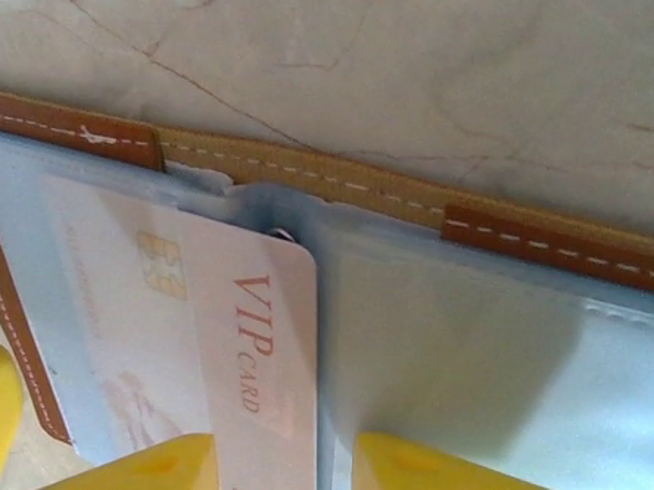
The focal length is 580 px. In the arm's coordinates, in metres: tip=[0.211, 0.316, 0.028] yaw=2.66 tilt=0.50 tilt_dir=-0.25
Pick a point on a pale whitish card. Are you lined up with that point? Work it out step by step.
Pale whitish card: pixel (198, 308)
Going straight down, the gripper lands at: (303, 431)
Error right in the image ≈ -0.020 m
Error up in the image ≈ 0.020 m
Image right, in the arm's axes = (cos(yaw), sin(yaw)) = (cos(2.66), sin(2.66)) = (-0.886, 0.463)
Image up, in the arm's axes = (-sin(yaw), cos(yaw)) = (-0.463, -0.886)
Move = error right × image right + error up × image up = -0.020 × (-0.886, 0.463) + 0.020 × (-0.463, -0.886) = (0.008, -0.027) m
Goal = tip + move = (0.211, 0.316) + (0.008, -0.027) = (0.219, 0.289) m
Distance to move = √(0.008² + (-0.027)²) = 0.028 m
Lined up (within 0.02 m)? 0.028 ≥ 0.02, so no
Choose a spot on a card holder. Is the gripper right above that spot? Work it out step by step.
Card holder: pixel (564, 381)
Going straight down, the gripper lands at: (303, 431)
Error right in the image ≈ 0.034 m
Error up in the image ≈ 0.026 m
Image right, in the arm's axes = (cos(yaw), sin(yaw)) = (cos(2.66), sin(2.66)) = (-0.886, 0.463)
Image up, in the arm's axes = (-sin(yaw), cos(yaw)) = (-0.463, -0.886)
Move = error right × image right + error up × image up = 0.034 × (-0.886, 0.463) + 0.026 × (-0.463, -0.886) = (-0.042, -0.007) m
Goal = tip + move = (0.211, 0.316) + (-0.042, -0.007) = (0.169, 0.309) m
Distance to move = √((-0.042)² + (-0.007)²) = 0.043 m
Lined up (within 0.02 m)? 0.043 ≥ 0.02, so no
